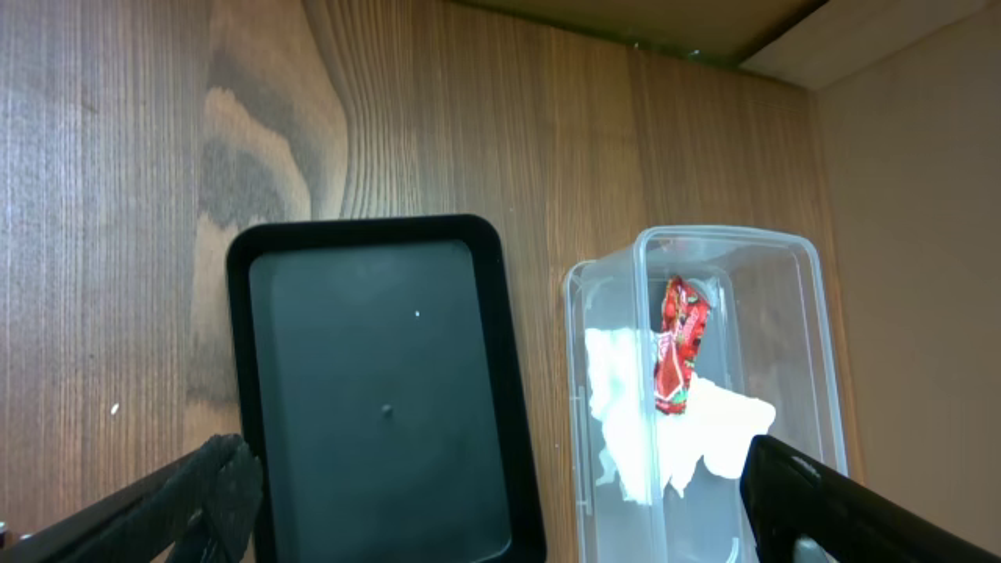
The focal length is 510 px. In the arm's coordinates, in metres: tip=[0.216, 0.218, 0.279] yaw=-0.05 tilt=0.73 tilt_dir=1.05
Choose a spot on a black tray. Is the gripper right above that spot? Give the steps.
Black tray: pixel (383, 401)
Spot straight below the gripper: (342, 397)
Gap right in the image ~ 0.029 m
Gap up in the image ~ -0.003 m
Image right, in the arm's axes = (cos(yaw), sin(yaw)) = (cos(-0.05), sin(-0.05)) = (0.999, -0.050)
Image up, in the arm's axes = (-sin(yaw), cos(yaw)) = (0.050, 0.999)
Move = gap right * image right + gap up * image up = 0.029 * (0.999, -0.050) + (-0.003) * (0.050, 0.999) = (0.029, -0.004) m
New position = tip + move = (0.216, 0.218) + (0.029, -0.004) = (0.245, 0.214) m
Distance to move = sqrt(0.029**2 + (-0.004)**2) = 0.029 m
Lined up (within 0.02 m)? 0.029 >= 0.02, so no
